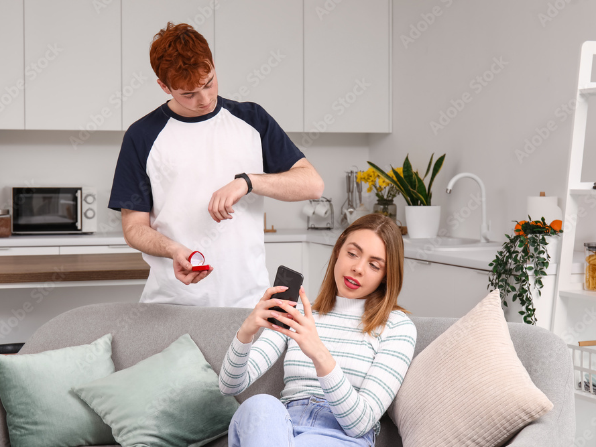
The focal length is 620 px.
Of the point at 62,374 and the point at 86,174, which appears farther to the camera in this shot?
the point at 86,174

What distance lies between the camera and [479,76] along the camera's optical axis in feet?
10.9

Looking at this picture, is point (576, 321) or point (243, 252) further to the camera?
point (576, 321)

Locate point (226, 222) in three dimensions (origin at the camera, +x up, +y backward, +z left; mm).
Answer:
(2, -1747, 203)

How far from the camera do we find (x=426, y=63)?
3828mm

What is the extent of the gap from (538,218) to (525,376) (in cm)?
157

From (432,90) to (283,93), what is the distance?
3.11 ft

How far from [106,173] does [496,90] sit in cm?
251

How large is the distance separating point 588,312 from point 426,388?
1212 mm

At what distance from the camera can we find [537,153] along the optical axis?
2.90 m

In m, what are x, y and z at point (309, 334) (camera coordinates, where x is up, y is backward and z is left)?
(-0.22, -1.25, -0.02)

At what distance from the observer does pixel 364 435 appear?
4.54ft

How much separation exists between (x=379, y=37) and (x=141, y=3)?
1.56 m

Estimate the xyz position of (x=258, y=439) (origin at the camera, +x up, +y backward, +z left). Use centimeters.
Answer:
(-43, -123, 8)

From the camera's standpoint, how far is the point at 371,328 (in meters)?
1.47

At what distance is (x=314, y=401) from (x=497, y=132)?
7.11 feet

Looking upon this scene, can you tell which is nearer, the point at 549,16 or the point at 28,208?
the point at 549,16

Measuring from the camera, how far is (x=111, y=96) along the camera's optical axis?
3758 millimetres

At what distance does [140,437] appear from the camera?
5.09 feet

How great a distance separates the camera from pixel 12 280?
2.25m

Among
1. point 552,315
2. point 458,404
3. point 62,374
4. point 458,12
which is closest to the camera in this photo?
point 458,404

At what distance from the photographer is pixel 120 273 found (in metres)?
2.24

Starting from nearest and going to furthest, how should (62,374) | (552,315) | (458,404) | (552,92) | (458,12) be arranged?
(458,404) → (62,374) → (552,315) → (552,92) → (458,12)
